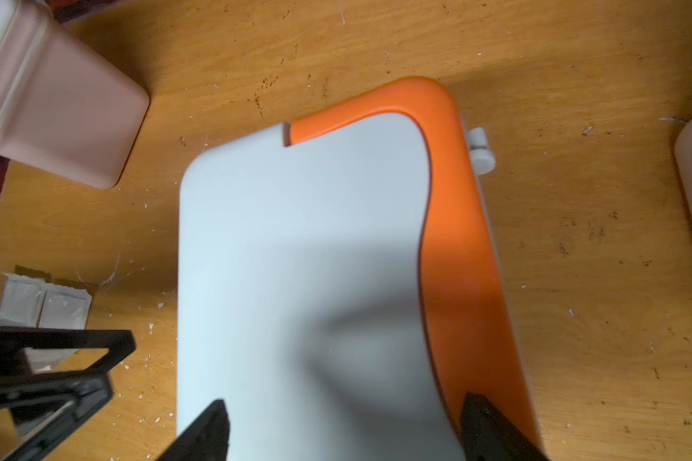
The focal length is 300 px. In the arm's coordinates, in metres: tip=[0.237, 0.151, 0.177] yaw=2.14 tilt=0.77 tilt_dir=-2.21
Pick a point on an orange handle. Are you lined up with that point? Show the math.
Orange handle: at (453, 202)
Where the gripper would land if it went straight down: (357, 400)
Offset right in the image: about 0.040 m
Offset up in the image: about 0.067 m
Image right, in the arm's axes = (cos(yaw), sin(yaw)) = (cos(2.14), sin(2.14)) = (-0.539, 0.842)
Image up, in the arm's axes = (-sin(yaw), cos(yaw)) = (-0.842, -0.539)
Move = offset right * image right + offset up * image up = 0.040 * (-0.539, 0.842) + 0.067 * (-0.842, -0.539) = (-0.078, -0.002) m
Goal = tip + move = (0.237, 0.151) + (-0.078, -0.002) = (0.159, 0.149) m
Distance to move = sqrt((-0.078)^2 + (-0.002)^2) = 0.078 m
Lined up (within 0.02 m)? 0.078 >= 0.02, so no
